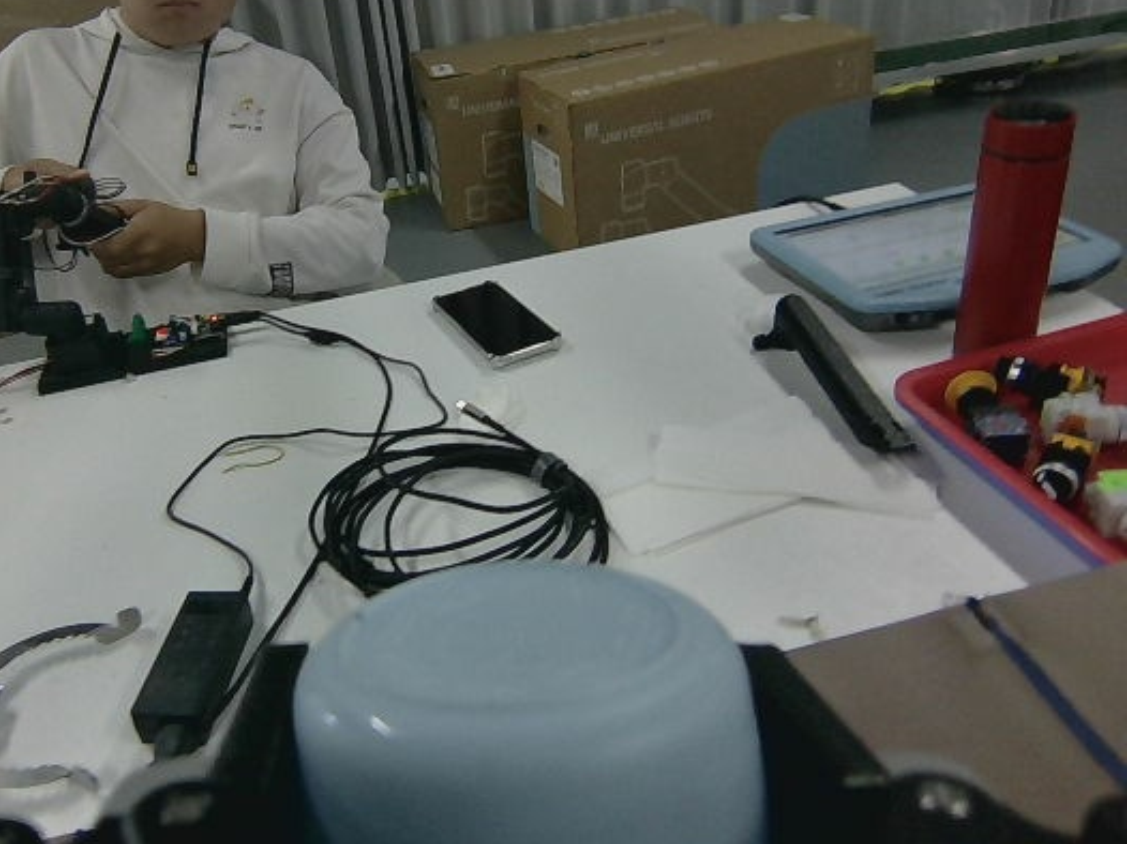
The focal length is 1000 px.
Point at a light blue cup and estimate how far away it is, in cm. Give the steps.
Pixel: (519, 701)
Opposite edges: (294, 703), (750, 703)
Span in the image = 750 - 294 = 456 px
Real span ~ 5.5 cm
Distance from the camera = focal length * real span / span in the image = 1000 * 5.5 / 456 = 12.1 cm
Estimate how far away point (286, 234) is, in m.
1.325
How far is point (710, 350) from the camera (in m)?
0.939
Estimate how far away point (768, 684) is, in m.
0.139
